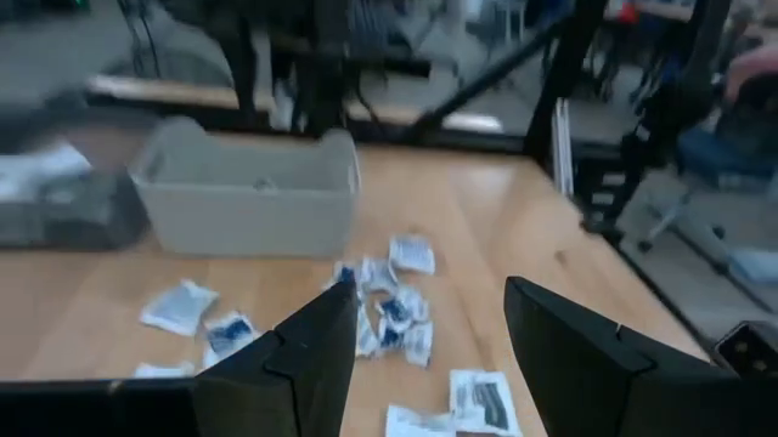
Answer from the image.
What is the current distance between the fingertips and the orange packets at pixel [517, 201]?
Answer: Orange packets not found.
Across and up/down, how far is the scattered packets at pixel [392, 308] from where the TCP is pointing?
Answer: 1.1 centimetres to the left, 13.7 centimetres down.
